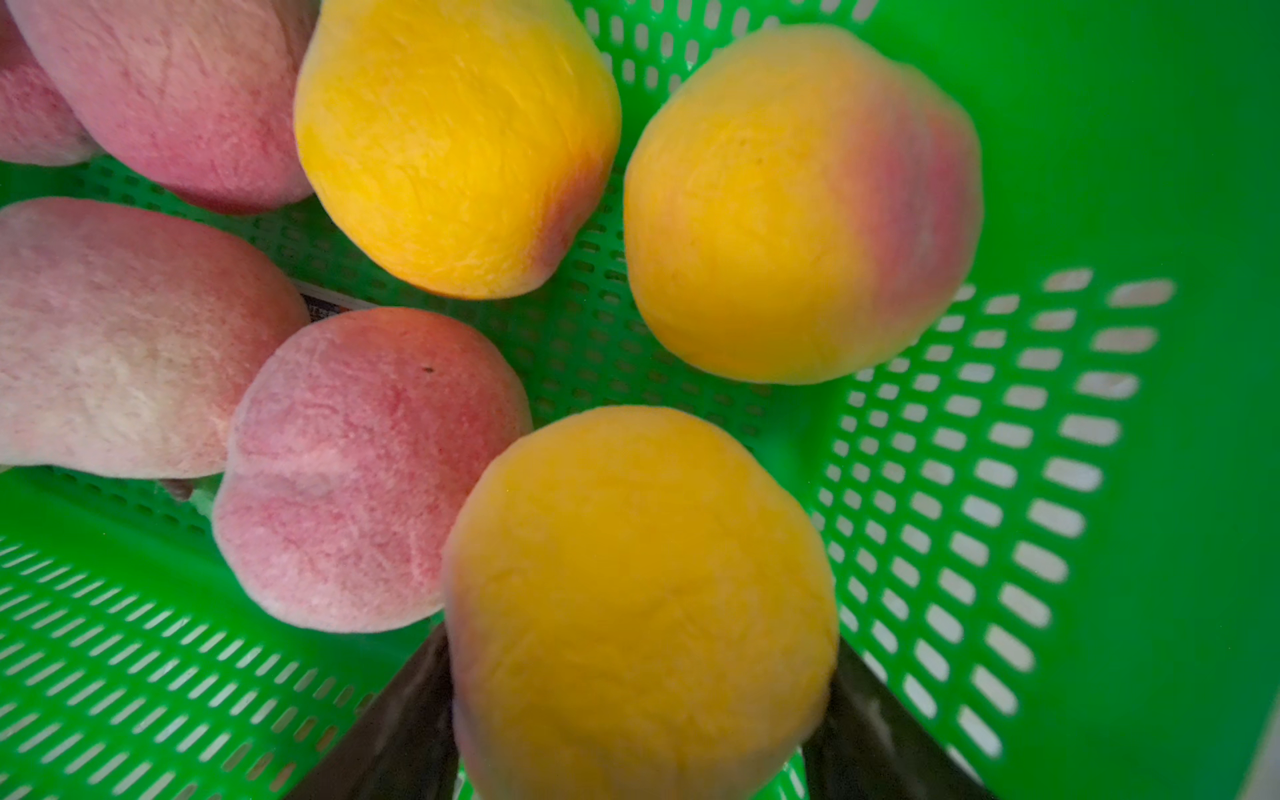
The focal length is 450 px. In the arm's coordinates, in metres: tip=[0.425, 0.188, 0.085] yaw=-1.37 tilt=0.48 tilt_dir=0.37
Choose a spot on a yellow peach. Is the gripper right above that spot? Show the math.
Yellow peach: at (639, 588)
Where the gripper would land: (627, 641)
Gap right in the image: about 0.003 m
Gap up in the image: about 0.022 m
Image right, in the arm's axes = (cos(yaw), sin(yaw)) = (cos(-1.37), sin(-1.37)) = (0.199, -0.980)
Image up, in the arm's axes = (-sin(yaw), cos(yaw)) = (0.980, 0.199)
Move = gap right * image right + gap up * image up = 0.003 * (0.199, -0.980) + 0.022 * (0.980, 0.199) = (0.022, 0.001) m
Goal = tip + move = (0.425, 0.188) + (0.022, 0.001) = (0.447, 0.189) m
Distance to move = sqrt(0.022^2 + 0.001^2) = 0.022 m
Lined up (within 0.02 m)? 0.022 >= 0.02, so no
